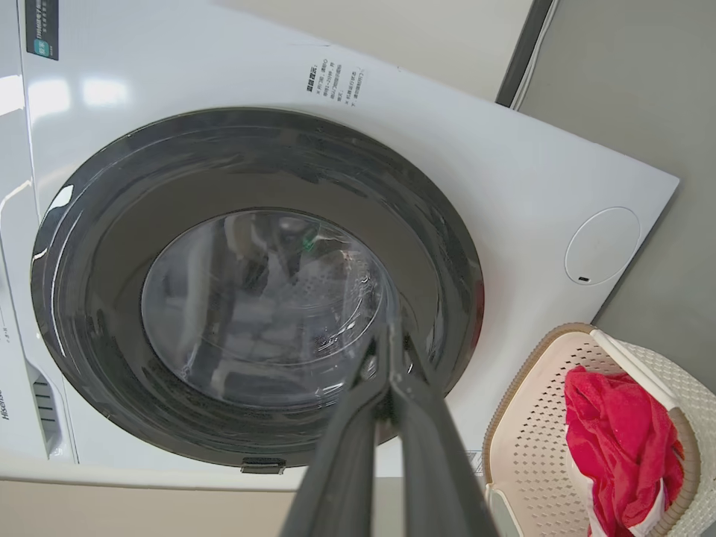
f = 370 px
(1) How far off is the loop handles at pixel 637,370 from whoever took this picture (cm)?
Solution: 30
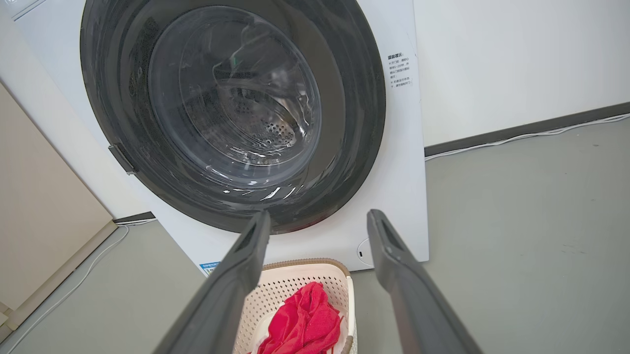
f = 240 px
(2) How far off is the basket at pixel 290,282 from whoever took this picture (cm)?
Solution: 54
